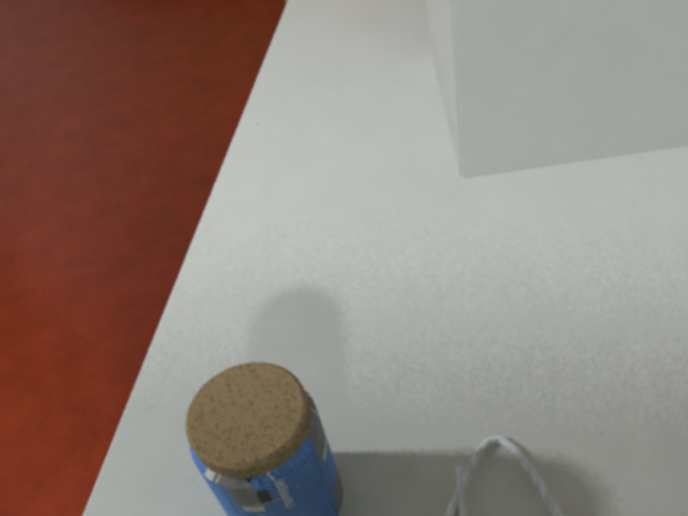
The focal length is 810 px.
Say whether point (x=513, y=84) is located less than 13 inches from the camera that shot this. Format: JSON
Answer: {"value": false}
the depth at the jar near (x=266, y=456) in inches? Format: JSON
Answer: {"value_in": 17.2}
Compare the depth of point (x=189, y=96) and point (x=652, y=52); which is closer to the camera? Format: JSON
Answer: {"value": "point (x=652, y=52)"}
How far back from the lens is point (x=517, y=226) in inches? Format: JSON
Answer: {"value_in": 26.9}
Report the depth value at point (x=387, y=149). Use inches. Format: JSON
Answer: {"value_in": 30.5}
